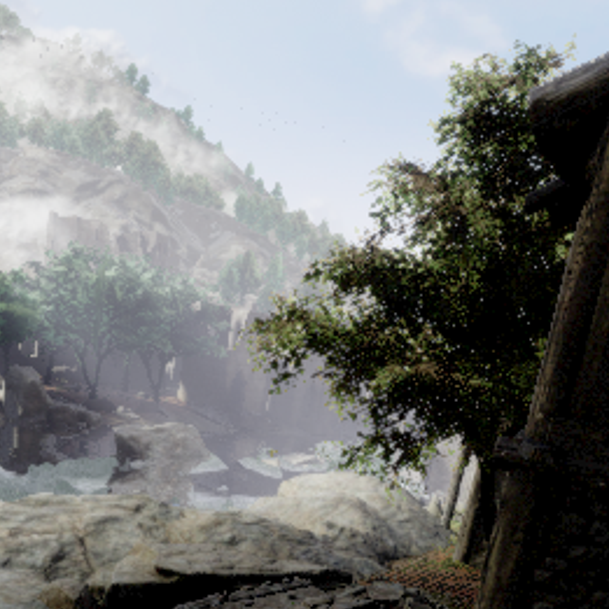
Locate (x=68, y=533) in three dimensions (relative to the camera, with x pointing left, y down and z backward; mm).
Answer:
(5998, 5862, -18780)

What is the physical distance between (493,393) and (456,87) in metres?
6.51

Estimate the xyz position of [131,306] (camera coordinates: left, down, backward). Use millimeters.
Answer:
(13044, 681, -60095)

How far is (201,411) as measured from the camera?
234 feet

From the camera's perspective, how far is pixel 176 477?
137 ft

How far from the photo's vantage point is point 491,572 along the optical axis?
22.3 feet

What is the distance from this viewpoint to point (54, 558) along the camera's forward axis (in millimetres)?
17801

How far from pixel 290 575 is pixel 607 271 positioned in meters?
13.1

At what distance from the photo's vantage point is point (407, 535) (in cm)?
2657

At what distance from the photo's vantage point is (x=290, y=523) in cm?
2240

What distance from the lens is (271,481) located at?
50.7m

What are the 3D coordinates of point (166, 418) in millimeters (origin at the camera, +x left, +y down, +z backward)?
(11665, 10064, -64597)

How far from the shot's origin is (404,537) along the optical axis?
2629cm

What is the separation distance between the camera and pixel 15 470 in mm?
39324

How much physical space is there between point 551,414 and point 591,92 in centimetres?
284
